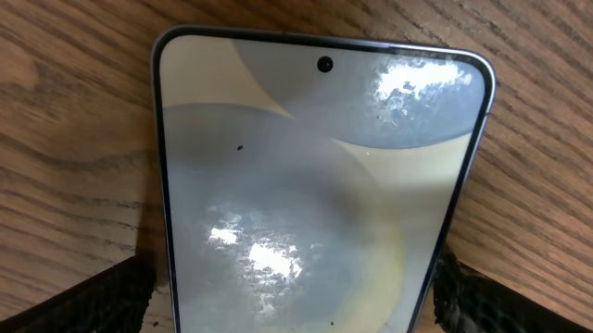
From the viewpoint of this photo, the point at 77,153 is 8.1 cm away.
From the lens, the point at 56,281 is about 9.8 cm away.
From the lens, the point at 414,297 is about 8.8 cm away.
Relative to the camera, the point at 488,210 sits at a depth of 8.8 cm.
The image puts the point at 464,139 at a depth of 6.9 cm.
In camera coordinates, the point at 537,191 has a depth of 8.5 cm.
